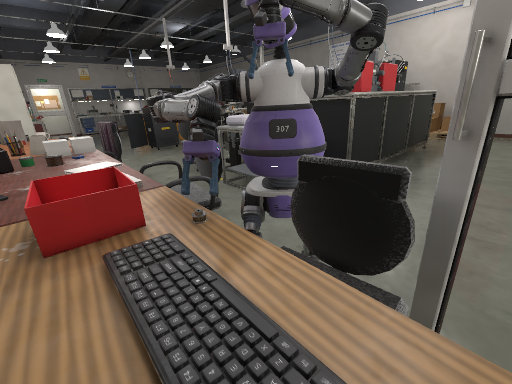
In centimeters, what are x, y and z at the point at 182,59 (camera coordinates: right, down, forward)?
(-385.8, -695.4, 1288.2)

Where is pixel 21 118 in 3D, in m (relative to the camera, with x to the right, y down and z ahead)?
(-4.025, -1.262, 4.213)

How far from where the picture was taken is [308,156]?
31.85 inches

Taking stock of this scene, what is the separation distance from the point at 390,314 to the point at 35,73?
45.398 ft

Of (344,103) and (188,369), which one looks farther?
(344,103)

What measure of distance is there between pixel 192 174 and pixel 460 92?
11.748 feet

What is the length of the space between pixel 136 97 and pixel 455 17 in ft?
40.849

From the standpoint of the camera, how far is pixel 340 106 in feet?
9.653

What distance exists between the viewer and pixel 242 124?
2.887 metres

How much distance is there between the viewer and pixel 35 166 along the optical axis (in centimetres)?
137.9

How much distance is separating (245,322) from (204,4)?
290.79 inches

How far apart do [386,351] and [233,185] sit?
2.960 meters

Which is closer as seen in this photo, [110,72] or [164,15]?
[164,15]

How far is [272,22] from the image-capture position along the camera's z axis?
0.648m

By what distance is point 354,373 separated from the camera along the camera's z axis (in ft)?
0.853

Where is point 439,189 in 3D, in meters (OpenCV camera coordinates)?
(0.558, -0.008, 0.746)

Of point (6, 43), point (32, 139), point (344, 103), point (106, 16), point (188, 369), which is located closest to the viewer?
point (188, 369)

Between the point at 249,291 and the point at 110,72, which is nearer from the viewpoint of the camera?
the point at 249,291

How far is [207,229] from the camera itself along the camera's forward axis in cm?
57.8

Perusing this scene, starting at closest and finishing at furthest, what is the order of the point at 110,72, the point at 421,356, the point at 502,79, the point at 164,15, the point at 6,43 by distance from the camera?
1. the point at 421,356
2. the point at 502,79
3. the point at 164,15
4. the point at 6,43
5. the point at 110,72

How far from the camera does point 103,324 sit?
33.6cm

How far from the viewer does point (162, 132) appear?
620.5 cm

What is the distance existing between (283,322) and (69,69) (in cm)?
1385.3
